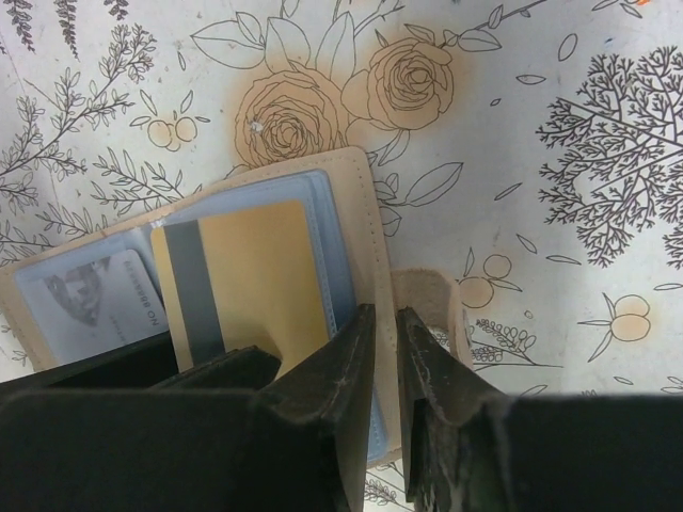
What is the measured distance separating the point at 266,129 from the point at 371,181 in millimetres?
39

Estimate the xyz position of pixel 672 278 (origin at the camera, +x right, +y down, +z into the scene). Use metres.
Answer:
(0.096, 0.007, 0.124)

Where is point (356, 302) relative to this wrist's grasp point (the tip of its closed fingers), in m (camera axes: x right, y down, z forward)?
(-0.009, -0.005, 0.001)

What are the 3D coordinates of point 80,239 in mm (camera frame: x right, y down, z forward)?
(-99, -6, 186)

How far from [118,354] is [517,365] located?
12.7 cm

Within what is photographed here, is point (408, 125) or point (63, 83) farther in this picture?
point (63, 83)

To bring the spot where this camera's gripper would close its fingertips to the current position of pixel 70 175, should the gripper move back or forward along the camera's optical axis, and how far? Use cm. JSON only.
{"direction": "forward", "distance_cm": 3.2}

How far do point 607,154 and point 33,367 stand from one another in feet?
0.774

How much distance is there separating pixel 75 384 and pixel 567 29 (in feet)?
0.577

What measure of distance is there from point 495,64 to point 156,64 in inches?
4.33

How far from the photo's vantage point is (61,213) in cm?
18.6

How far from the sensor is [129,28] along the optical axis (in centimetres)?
16.0

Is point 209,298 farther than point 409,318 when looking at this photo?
Yes

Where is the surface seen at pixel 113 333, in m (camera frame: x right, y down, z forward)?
(-0.085, 0.029, 0.181)

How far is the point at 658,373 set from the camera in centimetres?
13.1

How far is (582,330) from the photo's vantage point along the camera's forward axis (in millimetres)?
136

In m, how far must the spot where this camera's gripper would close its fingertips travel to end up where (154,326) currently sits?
0.084

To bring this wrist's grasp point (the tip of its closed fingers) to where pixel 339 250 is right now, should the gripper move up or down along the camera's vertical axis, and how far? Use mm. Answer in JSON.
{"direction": "up", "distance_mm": 22}

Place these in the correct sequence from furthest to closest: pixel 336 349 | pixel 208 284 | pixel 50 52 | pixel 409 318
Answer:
pixel 50 52 → pixel 208 284 → pixel 409 318 → pixel 336 349

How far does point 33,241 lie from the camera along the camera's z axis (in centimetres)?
19.3

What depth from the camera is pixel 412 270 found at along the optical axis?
0.148 meters

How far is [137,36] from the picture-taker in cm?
16.0

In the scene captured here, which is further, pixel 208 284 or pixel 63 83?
pixel 63 83

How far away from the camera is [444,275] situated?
14.5cm

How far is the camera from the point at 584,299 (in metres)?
0.133

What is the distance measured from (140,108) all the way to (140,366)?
0.286 feet

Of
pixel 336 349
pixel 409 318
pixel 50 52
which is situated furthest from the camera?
pixel 50 52
